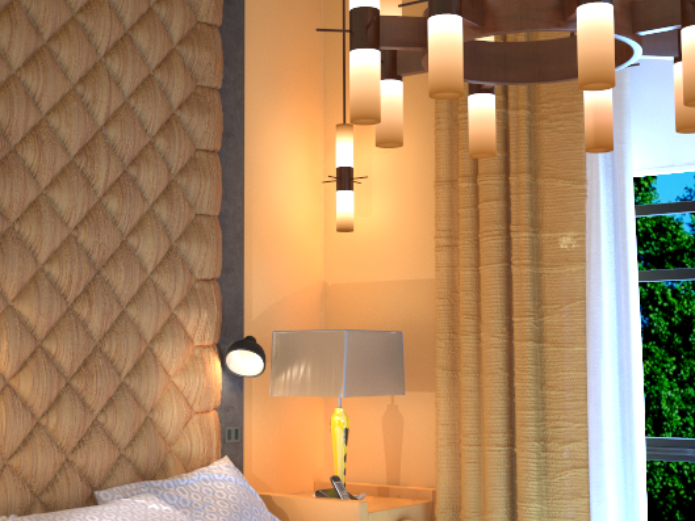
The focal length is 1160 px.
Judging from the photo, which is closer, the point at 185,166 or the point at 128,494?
the point at 128,494

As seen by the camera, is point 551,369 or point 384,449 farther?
point 384,449

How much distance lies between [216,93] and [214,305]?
970mm

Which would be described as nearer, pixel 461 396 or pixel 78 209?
pixel 78 209

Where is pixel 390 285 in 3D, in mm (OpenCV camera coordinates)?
(214, 124, 5811)

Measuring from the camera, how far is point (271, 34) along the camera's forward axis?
5.80m

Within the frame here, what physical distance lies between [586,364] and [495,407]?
0.45 meters

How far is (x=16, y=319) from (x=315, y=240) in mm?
2056

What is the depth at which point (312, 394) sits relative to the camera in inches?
204

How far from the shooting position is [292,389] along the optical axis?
5.24 metres

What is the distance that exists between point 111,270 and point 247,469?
1.31 meters

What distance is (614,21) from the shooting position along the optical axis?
3096 mm

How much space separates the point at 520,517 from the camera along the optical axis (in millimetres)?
5080

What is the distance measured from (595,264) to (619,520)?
42.6 inches

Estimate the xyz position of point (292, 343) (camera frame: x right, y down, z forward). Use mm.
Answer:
(-251, 375, 5270)

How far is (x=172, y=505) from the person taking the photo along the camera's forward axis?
4.68 meters

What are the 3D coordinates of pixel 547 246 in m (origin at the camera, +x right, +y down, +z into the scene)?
(0.88, -0.06, 5.16)

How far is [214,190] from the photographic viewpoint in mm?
5227

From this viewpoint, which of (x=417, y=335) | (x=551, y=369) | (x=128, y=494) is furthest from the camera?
(x=417, y=335)

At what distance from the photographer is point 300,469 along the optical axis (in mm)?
5801

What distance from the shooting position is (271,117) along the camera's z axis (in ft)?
18.9

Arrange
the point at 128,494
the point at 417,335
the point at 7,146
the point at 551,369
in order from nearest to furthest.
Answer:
the point at 7,146, the point at 128,494, the point at 551,369, the point at 417,335

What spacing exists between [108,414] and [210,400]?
0.61 meters
